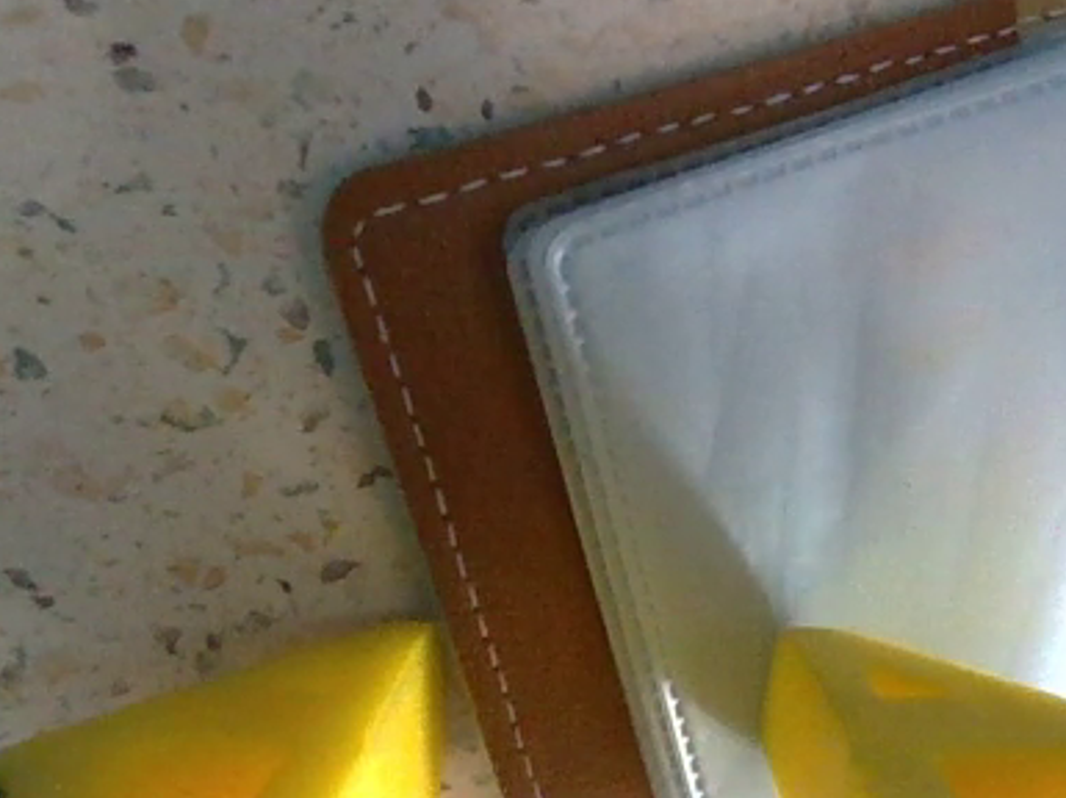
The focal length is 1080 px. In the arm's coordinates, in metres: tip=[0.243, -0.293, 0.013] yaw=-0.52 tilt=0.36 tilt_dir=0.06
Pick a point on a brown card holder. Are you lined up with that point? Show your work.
Brown card holder: at (413, 228)
Where the gripper would land: (609, 677)
Error right in the image ≈ -0.014 m
Error up in the image ≈ 0.040 m
Image right, in the arm's axes = (cos(yaw), sin(yaw)) = (cos(-0.52), sin(-0.52)) = (0.868, -0.497)
Image up, in the arm's axes = (-sin(yaw), cos(yaw)) = (0.497, 0.868)
Move = error right * image right + error up * image up = -0.014 * (0.868, -0.497) + 0.040 * (0.497, 0.868) = (0.008, 0.042) m
Target = tip + move = (0.243, -0.293) + (0.008, 0.042) = (0.251, -0.251) m
Distance to move = sqrt(0.008^2 + 0.042^2) = 0.043 m
Lined up (within 0.02 m)? 0.043 >= 0.02, so no
